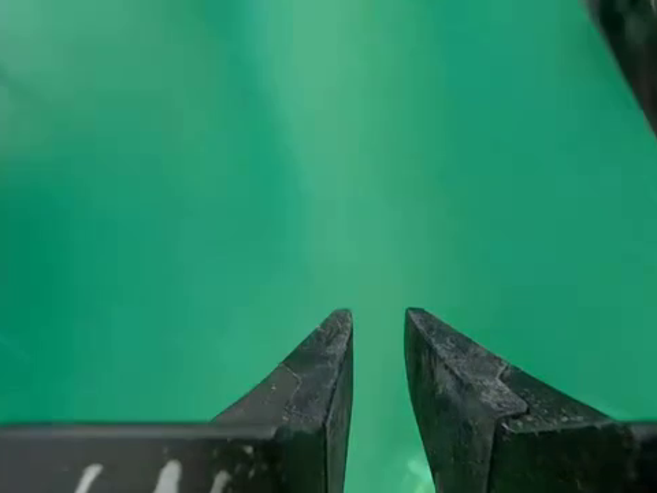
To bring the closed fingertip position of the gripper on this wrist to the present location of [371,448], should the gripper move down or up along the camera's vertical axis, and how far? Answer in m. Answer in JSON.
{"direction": "down", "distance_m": 0.091}

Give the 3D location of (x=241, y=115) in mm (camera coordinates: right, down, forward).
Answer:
(-65, -98, 336)

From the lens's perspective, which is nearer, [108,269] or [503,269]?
[503,269]

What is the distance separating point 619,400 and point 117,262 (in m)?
0.324

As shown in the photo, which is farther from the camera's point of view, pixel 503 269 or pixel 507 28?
pixel 507 28

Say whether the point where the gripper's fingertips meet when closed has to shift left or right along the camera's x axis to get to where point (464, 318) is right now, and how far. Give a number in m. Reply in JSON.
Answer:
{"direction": "right", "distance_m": 0.066}

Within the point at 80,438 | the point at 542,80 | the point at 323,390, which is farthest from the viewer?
the point at 542,80

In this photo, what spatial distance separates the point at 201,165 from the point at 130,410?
0.569 ft

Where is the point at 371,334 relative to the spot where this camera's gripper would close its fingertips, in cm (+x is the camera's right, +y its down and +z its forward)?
(1.3, 3.2, 15.3)

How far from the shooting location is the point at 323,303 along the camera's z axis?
0.275 metres

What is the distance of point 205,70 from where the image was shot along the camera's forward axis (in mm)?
358

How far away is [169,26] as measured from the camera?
1.258ft

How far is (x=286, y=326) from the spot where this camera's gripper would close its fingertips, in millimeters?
173

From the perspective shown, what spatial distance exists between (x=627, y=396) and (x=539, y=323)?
2.15 inches

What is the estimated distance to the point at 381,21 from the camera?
336 millimetres

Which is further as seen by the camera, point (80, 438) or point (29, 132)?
point (29, 132)

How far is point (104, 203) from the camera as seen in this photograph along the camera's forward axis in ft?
1.107

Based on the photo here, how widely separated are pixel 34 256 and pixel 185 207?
124 mm

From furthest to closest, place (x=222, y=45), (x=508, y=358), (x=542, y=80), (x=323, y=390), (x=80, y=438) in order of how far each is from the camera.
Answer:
1. (x=222, y=45)
2. (x=542, y=80)
3. (x=508, y=358)
4. (x=323, y=390)
5. (x=80, y=438)

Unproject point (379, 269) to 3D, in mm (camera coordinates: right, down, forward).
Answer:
(32, 14, 274)

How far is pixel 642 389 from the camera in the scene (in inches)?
8.74

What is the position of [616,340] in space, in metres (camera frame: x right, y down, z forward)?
(0.155, 0.051, 0.232)

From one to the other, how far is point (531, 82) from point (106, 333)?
33.2 cm

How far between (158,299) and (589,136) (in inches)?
11.75

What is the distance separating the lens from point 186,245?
31.0 cm

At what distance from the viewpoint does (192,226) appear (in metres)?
0.314

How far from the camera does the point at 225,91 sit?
0.347m
